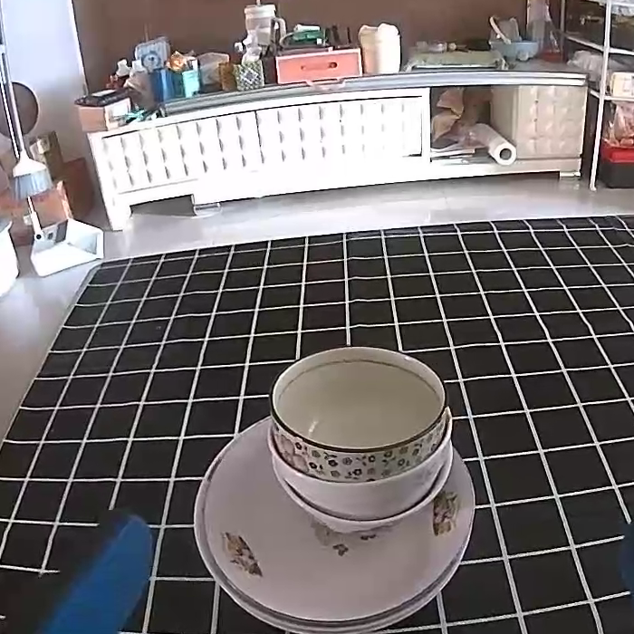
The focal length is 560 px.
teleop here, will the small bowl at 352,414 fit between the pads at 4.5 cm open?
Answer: no
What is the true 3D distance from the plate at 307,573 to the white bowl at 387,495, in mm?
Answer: About 88 mm, straight-line.
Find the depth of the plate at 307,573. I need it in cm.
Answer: I'd estimate 33.5 cm.
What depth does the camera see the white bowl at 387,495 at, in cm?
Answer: It's 30.2 cm away.
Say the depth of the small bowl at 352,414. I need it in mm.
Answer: 328 mm.
